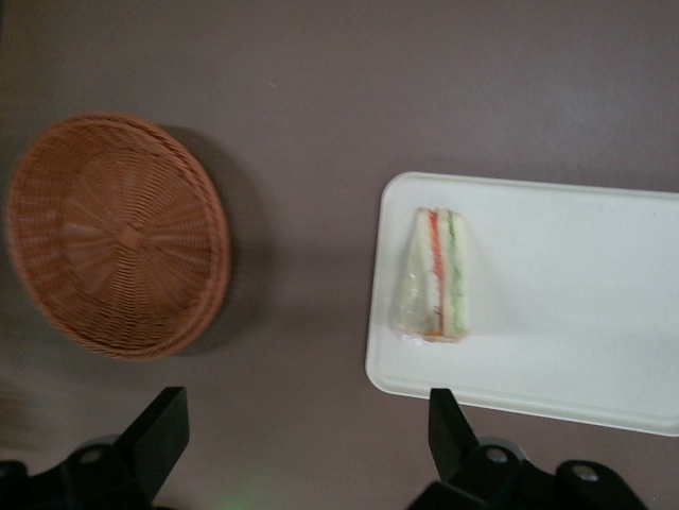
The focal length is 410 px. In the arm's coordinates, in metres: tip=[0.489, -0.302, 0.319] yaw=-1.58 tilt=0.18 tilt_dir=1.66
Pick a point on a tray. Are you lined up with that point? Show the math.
Tray: pixel (571, 270)
Going straight down, the gripper lands at: (379, 254)
Offset right in the picture ≈ 0.210 m
Offset up in the picture ≈ -0.013 m
Picture right, in the arm's axes = (cos(yaw), sin(yaw)) = (cos(-1.58), sin(-1.58)) = (-0.009, -1.000)
Picture up, in the arm's axes = (-sin(yaw), cos(yaw)) = (1.000, -0.009)
Move = offset right × picture right + offset up × picture up = 0.210 × (-0.009, -1.000) + (-0.013) × (1.000, -0.009) = (-0.015, -0.210) m
Target = tip + move = (0.489, -0.302) + (-0.015, -0.210) = (0.474, -0.512) m
Length of the move = √((-0.015)² + (-0.210)²) = 0.211 m
Lined up (within 0.02 m)? 0.211 ≥ 0.02, so no
